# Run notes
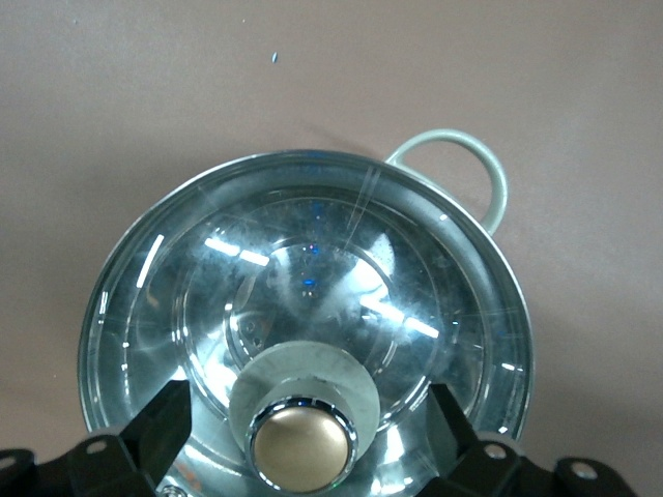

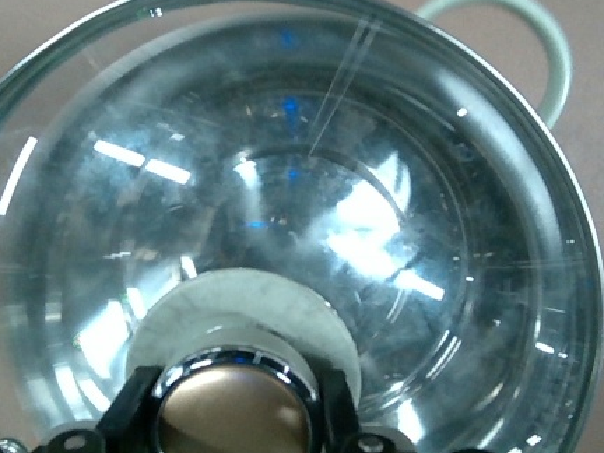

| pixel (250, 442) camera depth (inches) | 5 |
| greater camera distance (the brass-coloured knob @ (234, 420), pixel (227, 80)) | pixel (227, 80) |
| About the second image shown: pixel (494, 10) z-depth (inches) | 13 |
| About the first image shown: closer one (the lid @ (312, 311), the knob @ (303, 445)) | knob |
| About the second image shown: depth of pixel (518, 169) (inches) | 7 |
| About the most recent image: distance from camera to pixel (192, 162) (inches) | 7 |
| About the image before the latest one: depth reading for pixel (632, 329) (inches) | 14 |
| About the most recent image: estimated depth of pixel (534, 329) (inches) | 7 |
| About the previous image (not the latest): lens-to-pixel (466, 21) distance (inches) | 12 |
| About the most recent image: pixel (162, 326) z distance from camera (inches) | 6 |
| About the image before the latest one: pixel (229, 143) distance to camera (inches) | 13 |
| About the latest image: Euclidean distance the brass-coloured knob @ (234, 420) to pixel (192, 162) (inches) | 3 |
